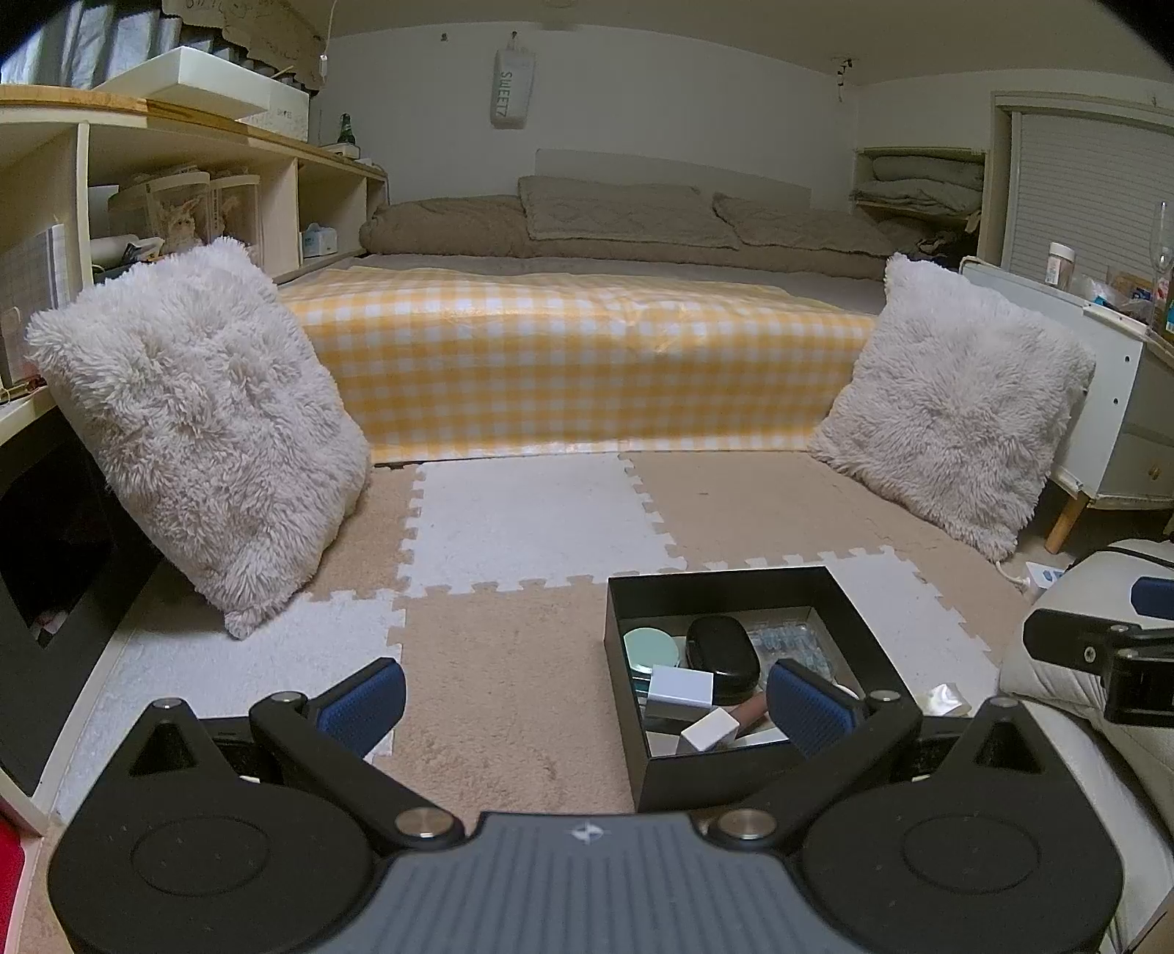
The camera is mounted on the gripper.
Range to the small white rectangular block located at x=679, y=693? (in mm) Roughly 369 mm.
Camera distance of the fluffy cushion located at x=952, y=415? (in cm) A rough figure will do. Roughly 60 cm.
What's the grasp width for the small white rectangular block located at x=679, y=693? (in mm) Roughly 46 mm.
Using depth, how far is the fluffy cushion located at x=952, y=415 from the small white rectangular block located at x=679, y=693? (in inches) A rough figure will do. Roughly 22 in.
